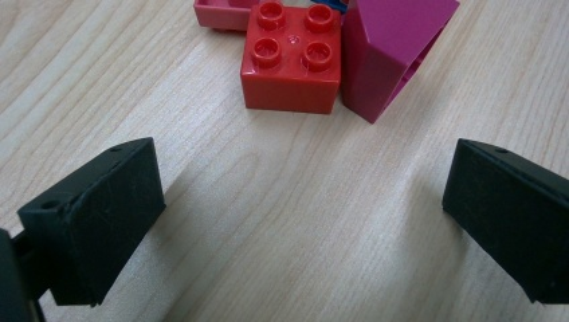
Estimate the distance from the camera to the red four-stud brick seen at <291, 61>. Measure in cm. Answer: approx. 9.4 cm
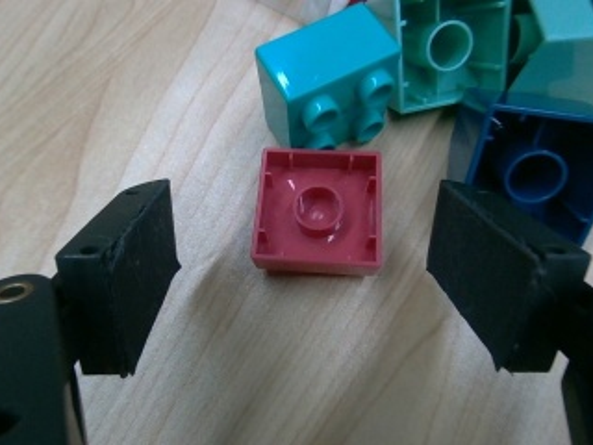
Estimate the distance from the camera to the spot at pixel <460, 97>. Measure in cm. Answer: approx. 12.0 cm
